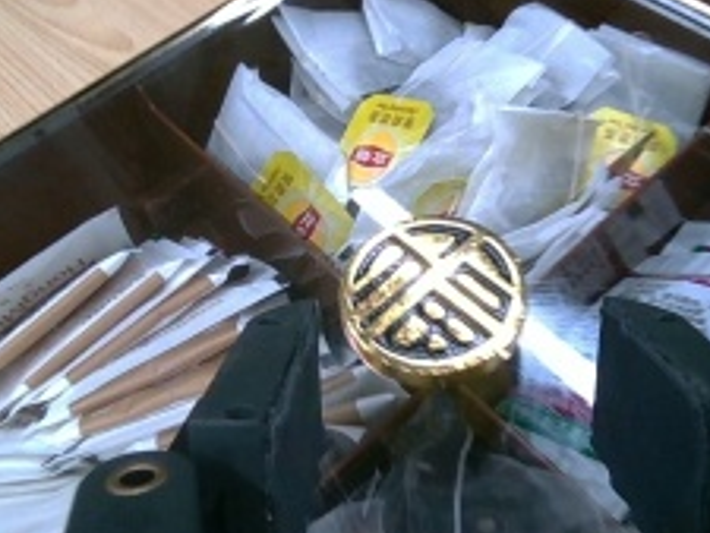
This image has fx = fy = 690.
Question: How far is the spot at pixel 500,20 from where the picture was taken?
[A] 111 millimetres [B] 234 millimetres
Answer: B

Question: Between the spot at pixel 370,219 and the spot at pixel 146,42, what's closest to the camera?
[A] the spot at pixel 146,42 [B] the spot at pixel 370,219
Answer: B

Question: Can you tell if the spot at pixel 424,493 is closer to the camera than the spot at pixel 642,26?
[A] Yes [B] No
Answer: A

Question: the spot at pixel 522,184 further than 420 millimetres from cam
[A] Yes [B] No
Answer: B

Question: How far from the camera would you say the spot at pixel 386,496 is?
[A] 129 millimetres [B] 254 millimetres
Answer: A

Question: Measure the straight-line distance from the spot at pixel 370,219 to the spot at pixel 386,496.
[A] 34 millimetres [B] 70 millimetres
Answer: B

Question: Taking depth into account, what's the distance between the spot at pixel 500,20 and the spot at pixel 522,184?
[A] 44 millimetres [B] 84 millimetres
Answer: B

